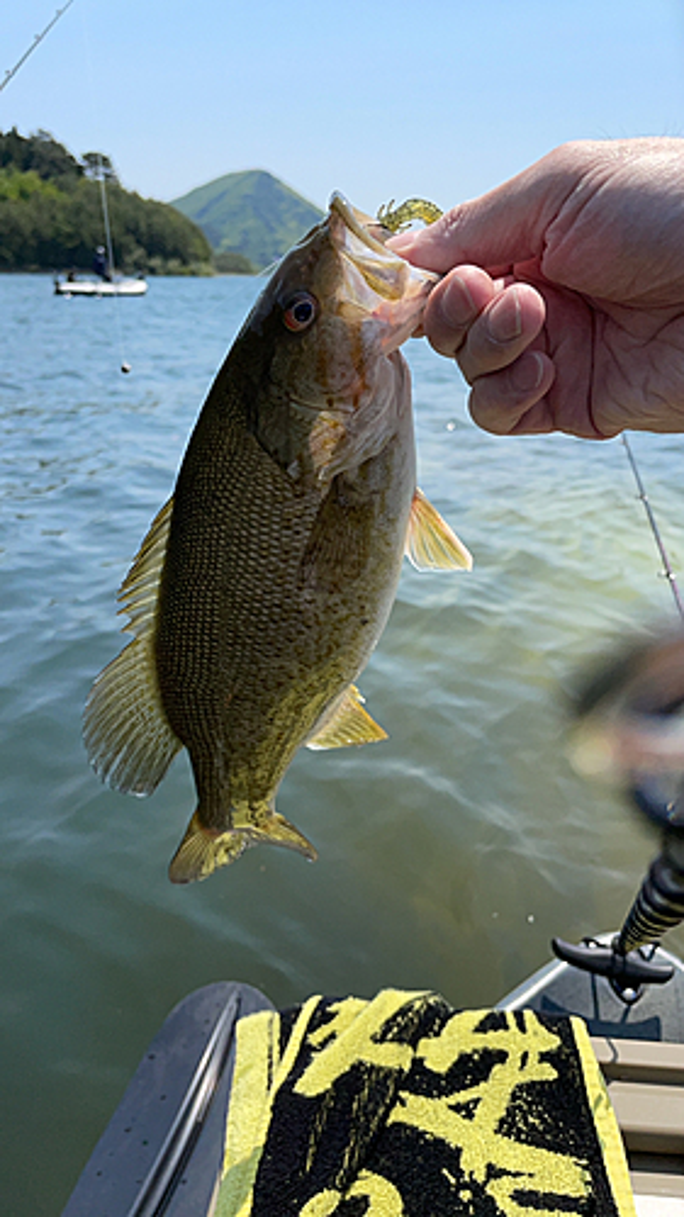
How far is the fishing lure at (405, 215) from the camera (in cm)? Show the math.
Opposite edges: (377, 221), (437, 206)
Real size ≈ 2.2 cm
Apparent size = √((437 − 377)² + (221 − 206)²) = 62 px
Focal length ≈ 790 px
Distance = focal length × real size ÷ apparent size = 790 × 2.2 ÷ 62 = 28.0 cm
